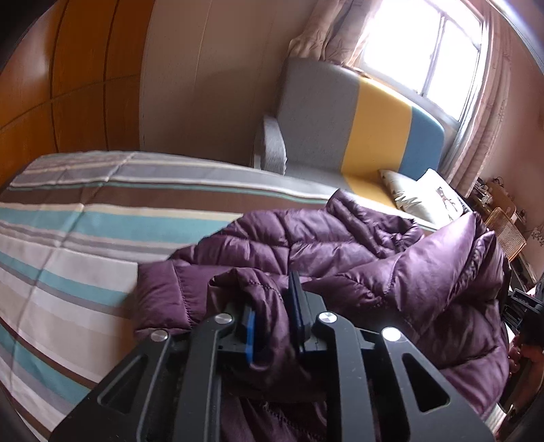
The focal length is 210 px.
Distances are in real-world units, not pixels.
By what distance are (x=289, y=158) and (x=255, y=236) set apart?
2.606ft

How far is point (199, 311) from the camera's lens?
0.387 feet

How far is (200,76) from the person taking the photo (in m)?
0.94

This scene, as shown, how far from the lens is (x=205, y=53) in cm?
84.5

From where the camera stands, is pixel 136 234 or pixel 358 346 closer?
pixel 358 346

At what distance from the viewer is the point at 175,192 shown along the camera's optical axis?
26.9cm

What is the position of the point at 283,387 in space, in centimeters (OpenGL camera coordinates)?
(0.5, -6.8, -7.0)

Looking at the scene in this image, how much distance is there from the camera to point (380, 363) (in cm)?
5.6

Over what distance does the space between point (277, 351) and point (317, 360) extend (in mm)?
17

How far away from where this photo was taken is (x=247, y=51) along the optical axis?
0.85 meters

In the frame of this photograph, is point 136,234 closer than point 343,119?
Yes

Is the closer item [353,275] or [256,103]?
[353,275]

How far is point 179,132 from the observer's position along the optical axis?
45.46 inches

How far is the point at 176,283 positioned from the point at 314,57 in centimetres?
114.3

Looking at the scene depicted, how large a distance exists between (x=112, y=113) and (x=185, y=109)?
466 millimetres

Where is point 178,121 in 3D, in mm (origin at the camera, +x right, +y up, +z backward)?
(-581, 675, -1108)

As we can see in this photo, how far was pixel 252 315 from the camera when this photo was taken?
0.284 feet
